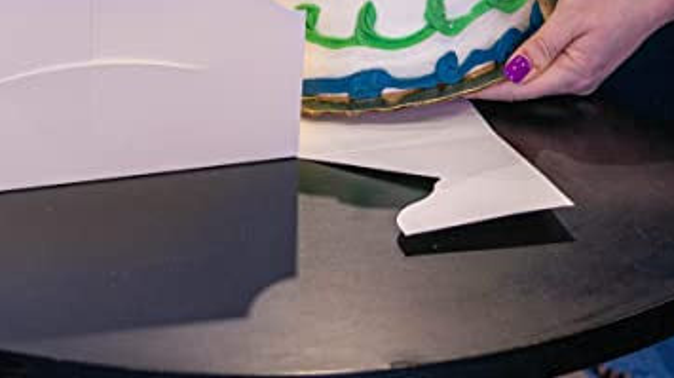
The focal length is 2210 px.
Q1. What's the range from the camera to the white cardboard located at <441, 158>? Answer in a sentence.
A1. The range from the camera to the white cardboard located at <441, 158> is 1.36 meters.

Q2. What distance is the spot at <0, 151> from the camera at? Answer in a sentence.
A2. The spot at <0, 151> lies at roughly 1.29 meters from the camera.

Q3. The spot at <247, 225>: less than 0.6 meters from camera? (yes/no)
A3. no

Q4. depth of the spot at <445, 261>
Answer in a sentence.
A4. From the lens, the spot at <445, 261> is about 1.25 meters away.

Q5. How long would a straight line from the spot at <247, 225> to the white cardboard located at <441, 158> be? Answer in a sentence.
A5. The direct distance between the spot at <247, 225> and the white cardboard located at <441, 158> works out to 0.14 meters.

Q6. Find the depth of the spot at <147, 35>. Answer in a sentence.
A6. The distance between the lens and the spot at <147, 35> is 1.28 meters.

Q7. Estimate the true distance between the spot at <445, 261> and the spot at <147, 35>. Answer in a sentence.
A7. The 3D distance between the spot at <445, 261> and the spot at <147, 35> comes to 0.21 meters.

